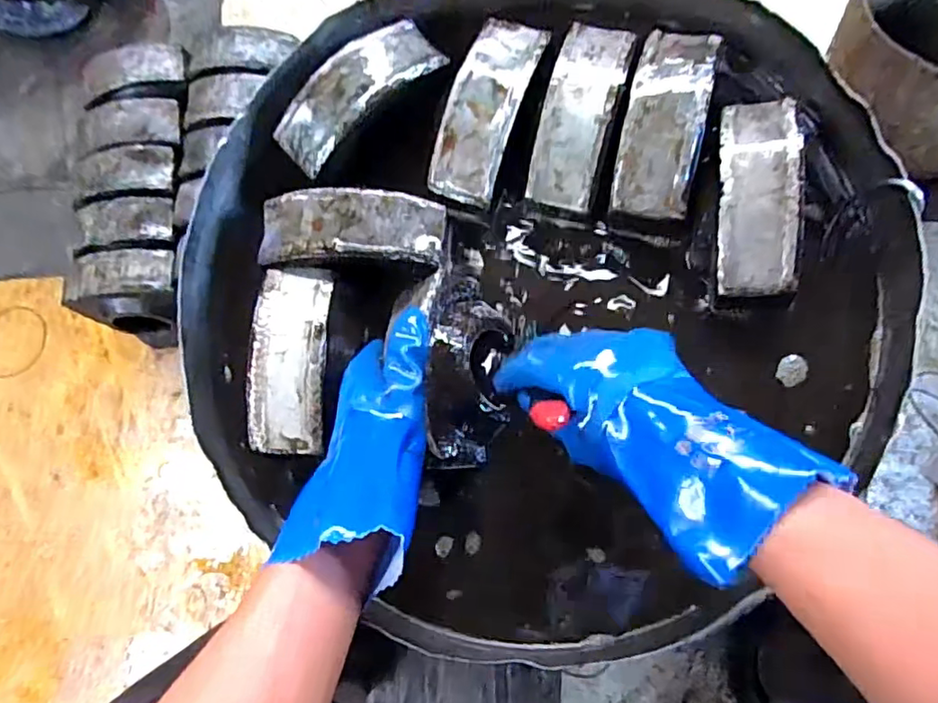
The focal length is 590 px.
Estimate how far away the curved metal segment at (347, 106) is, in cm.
51.6
